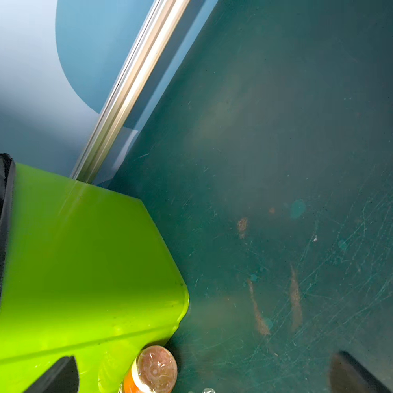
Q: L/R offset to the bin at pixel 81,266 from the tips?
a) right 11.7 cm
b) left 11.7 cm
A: b
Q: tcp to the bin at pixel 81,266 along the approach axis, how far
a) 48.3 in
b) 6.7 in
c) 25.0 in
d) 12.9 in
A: b
